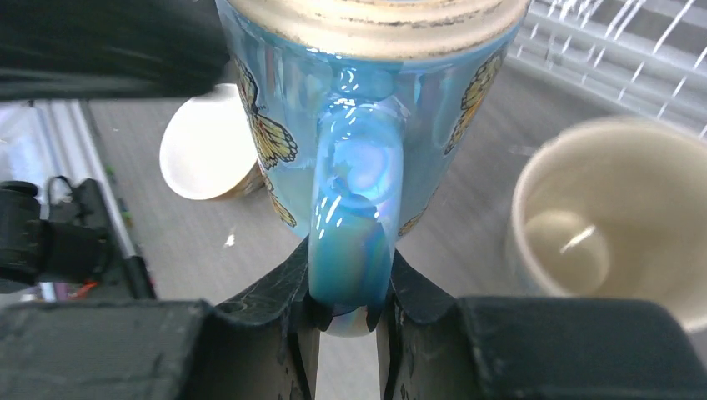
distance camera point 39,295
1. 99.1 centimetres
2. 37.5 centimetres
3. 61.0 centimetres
2.
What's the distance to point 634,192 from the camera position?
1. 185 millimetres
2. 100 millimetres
1.
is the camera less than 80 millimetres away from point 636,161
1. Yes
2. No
2.
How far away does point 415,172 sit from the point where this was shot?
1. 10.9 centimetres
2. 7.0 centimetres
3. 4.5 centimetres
1.
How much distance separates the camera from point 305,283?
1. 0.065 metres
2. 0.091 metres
2.
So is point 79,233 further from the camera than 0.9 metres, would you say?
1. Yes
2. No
2.
